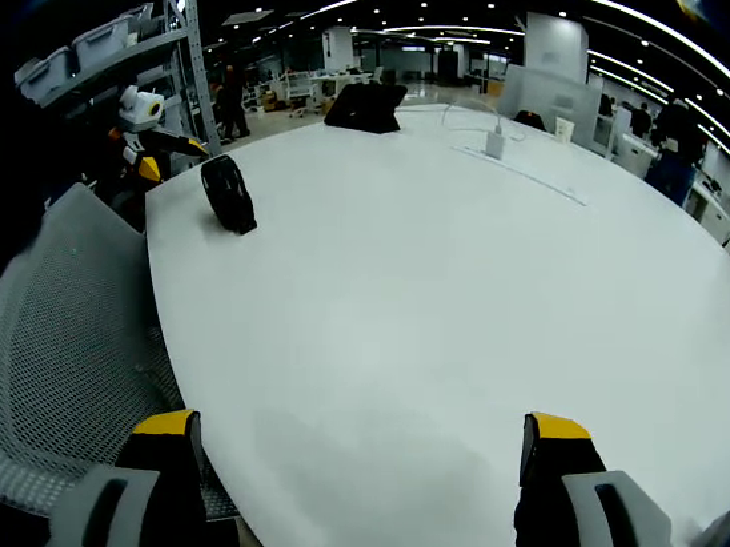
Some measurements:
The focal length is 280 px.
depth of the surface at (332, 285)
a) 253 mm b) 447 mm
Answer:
a) 253 mm
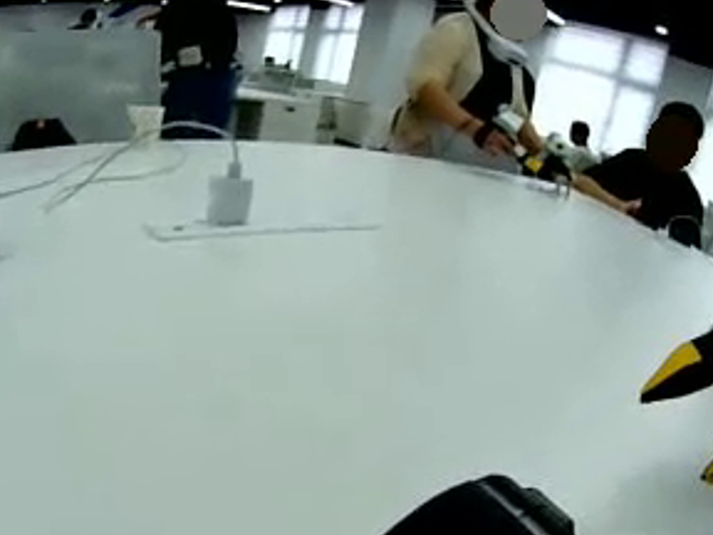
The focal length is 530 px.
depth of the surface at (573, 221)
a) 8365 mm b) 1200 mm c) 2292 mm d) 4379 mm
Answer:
b) 1200 mm
